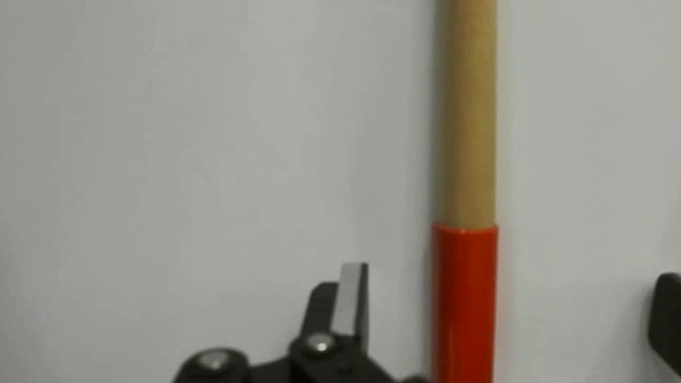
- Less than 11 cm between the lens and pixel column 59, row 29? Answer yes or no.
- No
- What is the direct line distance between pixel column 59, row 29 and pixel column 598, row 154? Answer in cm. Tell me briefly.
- Pixel column 598, row 154 lies at a distance from pixel column 59, row 29 of about 16.0 cm.
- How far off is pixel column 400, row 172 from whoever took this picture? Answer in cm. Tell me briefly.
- Pixel column 400, row 172 has a depth from the camera of 17.6 cm.
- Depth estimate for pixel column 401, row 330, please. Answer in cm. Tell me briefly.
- The depth of pixel column 401, row 330 is 18.3 cm.
